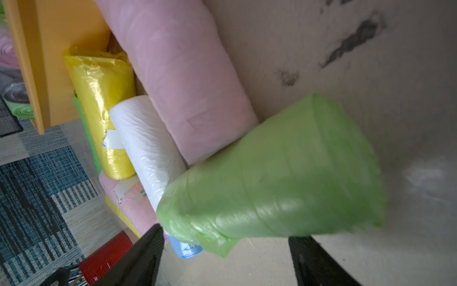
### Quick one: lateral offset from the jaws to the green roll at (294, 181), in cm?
right: 2.3 centimetres

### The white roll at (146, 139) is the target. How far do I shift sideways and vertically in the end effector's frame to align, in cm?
left: 7.1 centimetres, up: 2.6 centimetres

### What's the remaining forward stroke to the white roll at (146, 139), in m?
0.065 metres

